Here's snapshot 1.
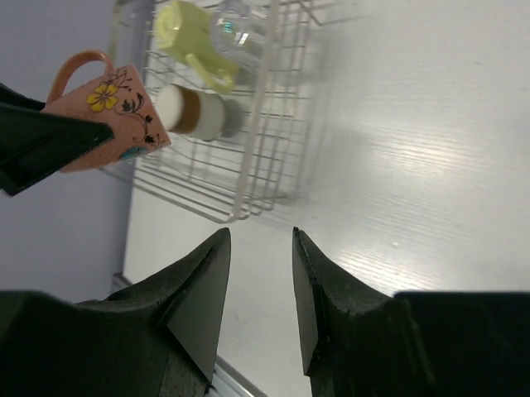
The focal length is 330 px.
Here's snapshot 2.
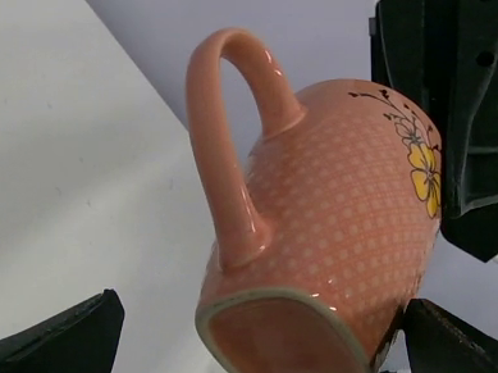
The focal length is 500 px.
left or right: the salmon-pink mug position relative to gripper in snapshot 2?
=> right
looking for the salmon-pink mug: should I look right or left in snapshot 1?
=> left
